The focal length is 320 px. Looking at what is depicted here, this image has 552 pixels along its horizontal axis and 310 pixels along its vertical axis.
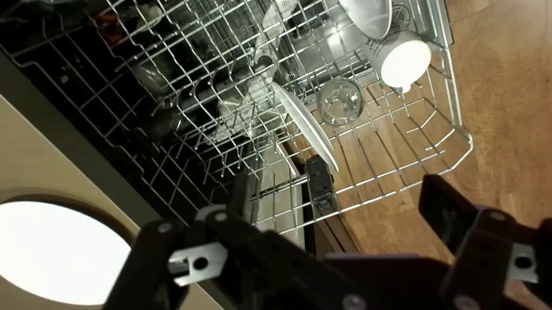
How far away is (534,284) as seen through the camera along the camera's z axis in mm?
115

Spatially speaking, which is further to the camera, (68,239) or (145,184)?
(145,184)

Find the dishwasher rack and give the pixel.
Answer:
(368,201)

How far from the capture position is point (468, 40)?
1.200 meters

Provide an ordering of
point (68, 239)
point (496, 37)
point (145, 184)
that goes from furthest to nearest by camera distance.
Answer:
point (496, 37) → point (145, 184) → point (68, 239)

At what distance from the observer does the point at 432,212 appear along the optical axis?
14.9 centimetres

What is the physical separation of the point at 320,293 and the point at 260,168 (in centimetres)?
70.5

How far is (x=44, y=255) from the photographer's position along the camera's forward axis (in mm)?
411

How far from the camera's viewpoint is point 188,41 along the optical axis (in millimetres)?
574

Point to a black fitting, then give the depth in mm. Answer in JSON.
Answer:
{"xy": [321, 183], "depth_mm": 647}

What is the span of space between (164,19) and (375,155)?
45.21 inches

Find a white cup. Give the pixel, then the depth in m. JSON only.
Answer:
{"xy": [405, 64], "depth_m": 0.499}

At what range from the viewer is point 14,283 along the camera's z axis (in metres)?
0.442

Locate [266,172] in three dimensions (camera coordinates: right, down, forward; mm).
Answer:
(-29, 43, 791)

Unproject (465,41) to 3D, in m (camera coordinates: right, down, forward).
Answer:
(0.714, -0.435, 1.202)

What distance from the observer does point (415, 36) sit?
0.483 metres

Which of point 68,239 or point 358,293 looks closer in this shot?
point 358,293

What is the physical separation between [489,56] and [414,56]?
3.216 ft

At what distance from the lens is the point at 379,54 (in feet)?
1.661

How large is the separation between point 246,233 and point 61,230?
38.3 centimetres
